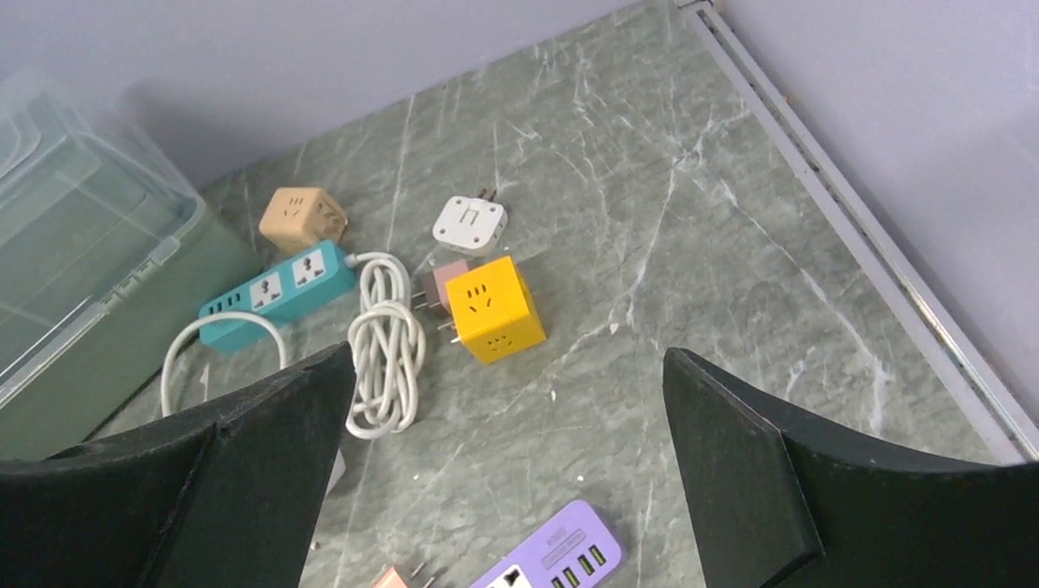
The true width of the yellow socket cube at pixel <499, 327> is 6.3 centimeters.
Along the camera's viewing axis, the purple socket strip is 34.5 centimeters out.
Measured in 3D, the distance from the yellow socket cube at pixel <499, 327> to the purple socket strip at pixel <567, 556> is 16.6 centimeters.
